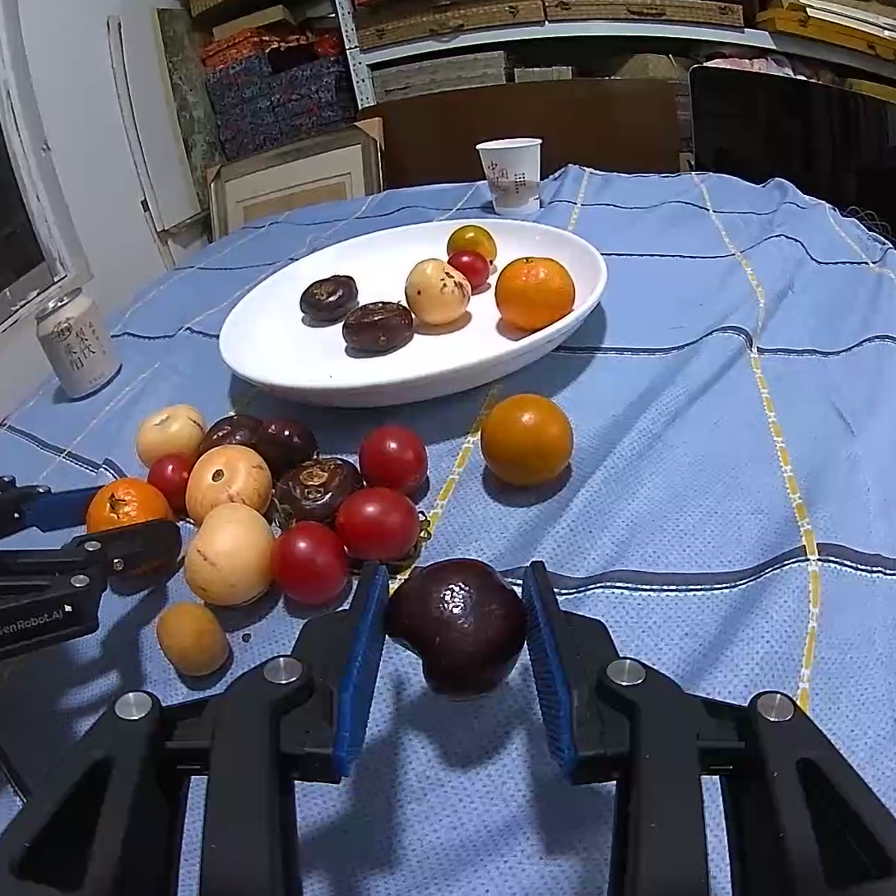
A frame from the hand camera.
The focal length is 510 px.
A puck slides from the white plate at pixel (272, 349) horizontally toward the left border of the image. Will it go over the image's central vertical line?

No.

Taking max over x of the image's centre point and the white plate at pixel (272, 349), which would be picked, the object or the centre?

The centre.

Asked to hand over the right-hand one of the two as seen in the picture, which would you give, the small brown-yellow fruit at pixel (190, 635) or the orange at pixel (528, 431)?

The orange.

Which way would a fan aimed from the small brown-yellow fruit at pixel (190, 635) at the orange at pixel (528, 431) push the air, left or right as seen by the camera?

Right.

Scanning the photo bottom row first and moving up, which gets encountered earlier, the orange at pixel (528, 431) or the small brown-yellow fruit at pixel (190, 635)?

The small brown-yellow fruit.

